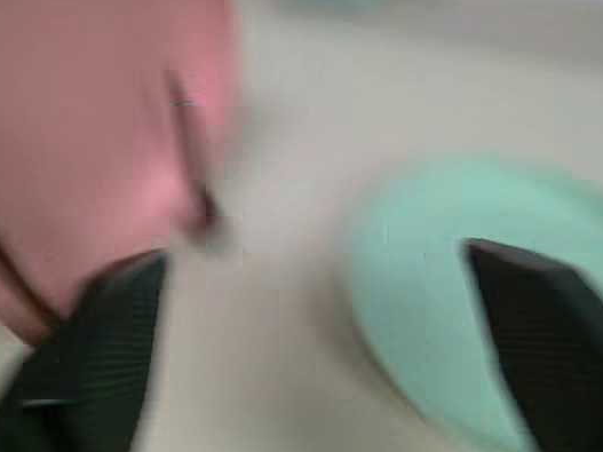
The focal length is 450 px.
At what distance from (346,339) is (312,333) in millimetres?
17

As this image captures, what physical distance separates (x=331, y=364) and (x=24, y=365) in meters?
0.180

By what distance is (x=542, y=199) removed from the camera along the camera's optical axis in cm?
31.5

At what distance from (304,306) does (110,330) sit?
183 mm

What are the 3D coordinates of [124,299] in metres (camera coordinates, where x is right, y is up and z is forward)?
(-0.030, -0.012, 0.074)

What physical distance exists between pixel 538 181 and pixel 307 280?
0.615ft

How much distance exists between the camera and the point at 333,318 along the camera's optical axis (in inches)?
9.52

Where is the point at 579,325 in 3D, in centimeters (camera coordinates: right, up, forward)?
(4.1, -1.5, 7.0)

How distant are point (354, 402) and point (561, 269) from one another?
15.4 centimetres

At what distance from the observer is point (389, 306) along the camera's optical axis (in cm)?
24.7

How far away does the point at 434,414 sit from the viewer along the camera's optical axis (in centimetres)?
21.0

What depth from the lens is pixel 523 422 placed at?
0.274 ft

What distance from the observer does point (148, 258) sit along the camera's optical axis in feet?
0.311

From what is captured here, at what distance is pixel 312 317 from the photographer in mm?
241

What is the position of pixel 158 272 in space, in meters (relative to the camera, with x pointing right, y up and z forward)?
(-0.031, -0.010, 0.096)

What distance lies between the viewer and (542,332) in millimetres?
77

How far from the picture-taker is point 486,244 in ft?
0.344
